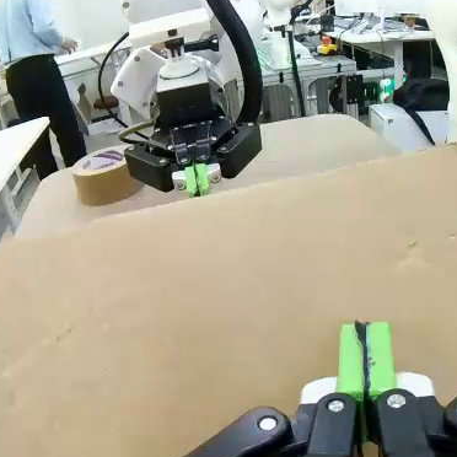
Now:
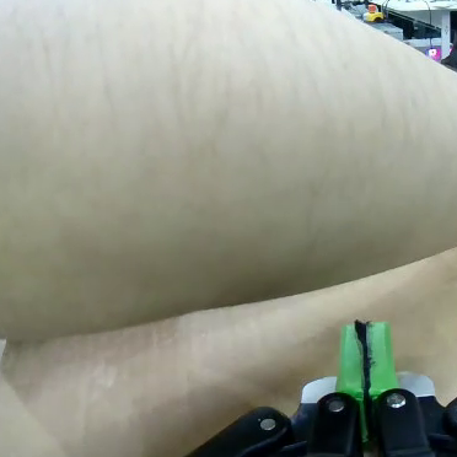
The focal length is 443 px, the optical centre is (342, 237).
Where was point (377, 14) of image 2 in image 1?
[331, 46]
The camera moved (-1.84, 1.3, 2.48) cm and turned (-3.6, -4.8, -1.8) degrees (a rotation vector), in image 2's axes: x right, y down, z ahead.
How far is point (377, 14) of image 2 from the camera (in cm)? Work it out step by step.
Same point in image 1: (331, 46)
Lens distortion: too large to triangulate
Depth by eye ≈ 204.8 cm
